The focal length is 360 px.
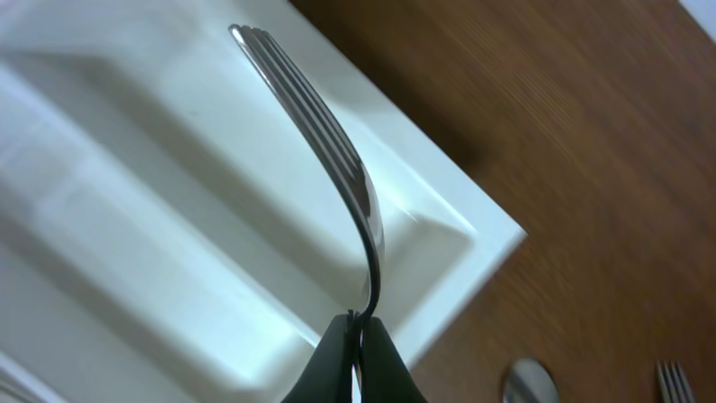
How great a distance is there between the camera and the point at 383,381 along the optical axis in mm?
61

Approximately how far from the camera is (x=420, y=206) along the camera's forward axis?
0.212 m

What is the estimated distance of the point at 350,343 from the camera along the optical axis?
0.078 metres

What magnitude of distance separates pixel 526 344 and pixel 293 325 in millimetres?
162

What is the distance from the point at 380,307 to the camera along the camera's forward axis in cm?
21.7

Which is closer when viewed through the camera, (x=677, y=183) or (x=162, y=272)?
(x=162, y=272)

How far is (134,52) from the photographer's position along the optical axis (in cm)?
22.0

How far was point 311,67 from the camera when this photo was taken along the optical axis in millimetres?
180

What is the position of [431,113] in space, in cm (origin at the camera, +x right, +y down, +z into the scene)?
(5.2, -5.8, 24.5)

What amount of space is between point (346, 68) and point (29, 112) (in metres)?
0.186

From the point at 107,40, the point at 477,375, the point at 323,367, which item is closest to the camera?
the point at 323,367

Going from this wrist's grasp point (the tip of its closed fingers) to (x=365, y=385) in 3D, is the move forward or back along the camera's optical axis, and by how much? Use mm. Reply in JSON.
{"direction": "back", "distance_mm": 35}

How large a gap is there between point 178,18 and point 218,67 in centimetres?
3.7

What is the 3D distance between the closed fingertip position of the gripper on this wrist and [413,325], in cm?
10.7

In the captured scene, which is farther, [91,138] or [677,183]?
[677,183]

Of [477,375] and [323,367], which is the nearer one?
[323,367]

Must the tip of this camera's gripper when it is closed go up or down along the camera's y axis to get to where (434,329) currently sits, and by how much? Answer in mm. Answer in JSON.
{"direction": "down", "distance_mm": 34}

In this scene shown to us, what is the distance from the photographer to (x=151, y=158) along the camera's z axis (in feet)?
0.717

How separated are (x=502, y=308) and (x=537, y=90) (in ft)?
0.508

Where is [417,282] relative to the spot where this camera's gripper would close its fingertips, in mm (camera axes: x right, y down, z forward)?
(36, 12, 114)

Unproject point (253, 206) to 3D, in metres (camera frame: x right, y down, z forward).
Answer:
(-0.064, 0.004, 0.229)

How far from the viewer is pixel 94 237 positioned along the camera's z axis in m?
0.219

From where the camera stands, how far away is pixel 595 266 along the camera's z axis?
0.846 ft

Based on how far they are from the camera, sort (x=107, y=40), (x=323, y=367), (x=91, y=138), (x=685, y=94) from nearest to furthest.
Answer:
(x=323, y=367)
(x=91, y=138)
(x=107, y=40)
(x=685, y=94)

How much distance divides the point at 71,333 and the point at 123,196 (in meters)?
0.087

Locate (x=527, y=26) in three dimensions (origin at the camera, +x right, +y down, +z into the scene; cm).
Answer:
(12.2, -12.2, 25.4)
